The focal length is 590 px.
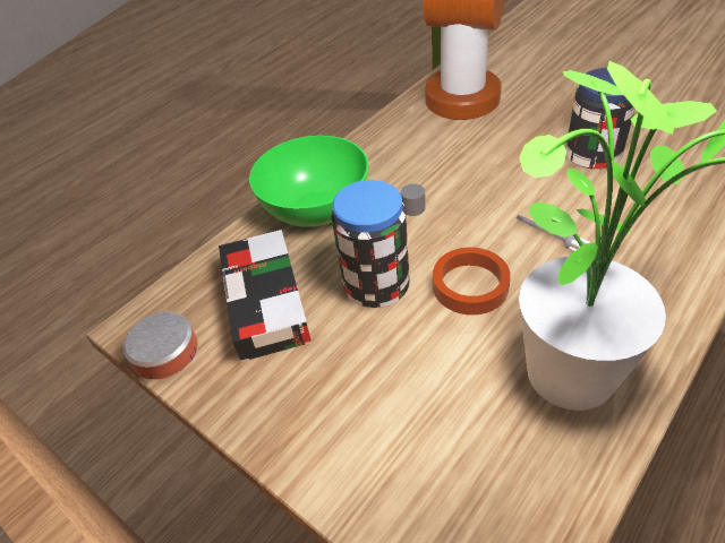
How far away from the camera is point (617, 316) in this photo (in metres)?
0.569

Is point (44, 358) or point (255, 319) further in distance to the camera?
point (44, 358)

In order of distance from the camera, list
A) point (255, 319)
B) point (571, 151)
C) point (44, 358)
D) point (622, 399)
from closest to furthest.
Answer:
point (622, 399), point (255, 319), point (571, 151), point (44, 358)

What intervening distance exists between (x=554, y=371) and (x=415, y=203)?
359mm

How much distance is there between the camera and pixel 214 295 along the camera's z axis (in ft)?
2.644

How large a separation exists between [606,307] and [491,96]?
0.565 metres

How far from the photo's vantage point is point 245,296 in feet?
2.432

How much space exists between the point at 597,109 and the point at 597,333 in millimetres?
420

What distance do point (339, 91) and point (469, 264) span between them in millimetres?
2002

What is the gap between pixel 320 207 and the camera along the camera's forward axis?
0.804m

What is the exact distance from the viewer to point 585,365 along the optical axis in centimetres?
55.0

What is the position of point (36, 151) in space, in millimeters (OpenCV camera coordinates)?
(-1406, -521, 2517)

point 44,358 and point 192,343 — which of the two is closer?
point 192,343

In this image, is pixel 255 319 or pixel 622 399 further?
pixel 255 319

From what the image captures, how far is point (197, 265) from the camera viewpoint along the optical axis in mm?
851

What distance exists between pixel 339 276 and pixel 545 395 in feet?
1.024

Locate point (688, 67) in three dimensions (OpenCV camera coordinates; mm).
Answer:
(600, -377, 1094)

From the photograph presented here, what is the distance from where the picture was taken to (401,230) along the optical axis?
2.259 feet

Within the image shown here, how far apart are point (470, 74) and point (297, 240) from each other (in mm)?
430

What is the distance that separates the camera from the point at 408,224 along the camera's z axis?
2.851 feet

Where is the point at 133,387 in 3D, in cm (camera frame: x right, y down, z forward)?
(-63.1, 31.9, 160.9)

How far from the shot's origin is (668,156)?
571mm

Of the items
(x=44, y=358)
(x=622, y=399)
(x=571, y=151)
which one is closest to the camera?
(x=622, y=399)
